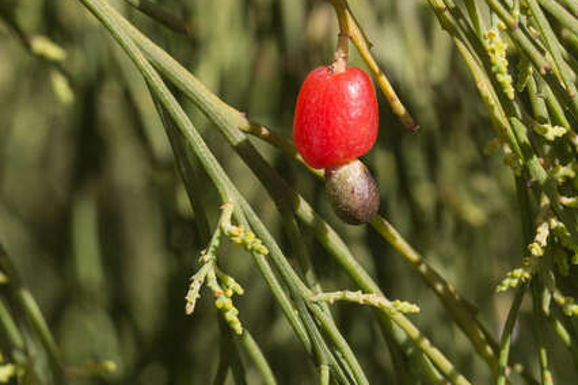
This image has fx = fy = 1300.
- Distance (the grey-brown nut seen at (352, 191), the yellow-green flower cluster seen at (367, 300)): 0.3in
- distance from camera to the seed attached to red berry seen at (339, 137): 4.0in
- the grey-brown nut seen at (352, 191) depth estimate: 4.0in
